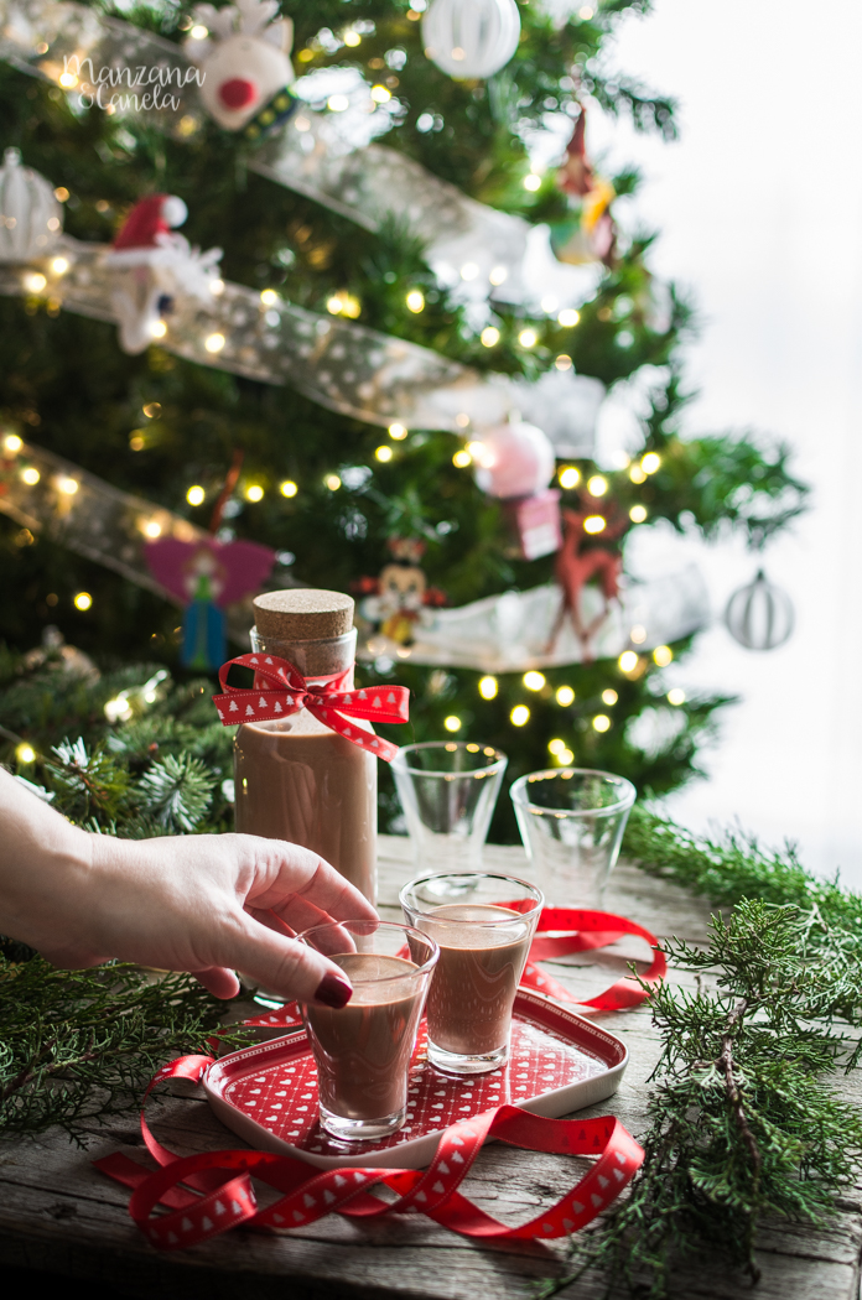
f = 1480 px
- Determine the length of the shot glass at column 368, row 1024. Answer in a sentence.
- The longest measurement of the shot glass at column 368, row 1024 is around 8.0 cm.
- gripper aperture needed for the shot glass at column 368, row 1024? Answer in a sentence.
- To grasp the shot glass at column 368, row 1024, the gripper must open about 4.0 cm.
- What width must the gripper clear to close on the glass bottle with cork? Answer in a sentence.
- The true width of the glass bottle with cork is 5.8 cm.
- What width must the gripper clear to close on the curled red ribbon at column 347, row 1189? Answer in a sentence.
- To fit around the curled red ribbon at column 347, row 1189, the fingers should spread 1.6 cm.
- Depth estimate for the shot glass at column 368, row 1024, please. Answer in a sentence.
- Looking through the camera, the shot glass at column 368, row 1024 is about 51.9 cm away.
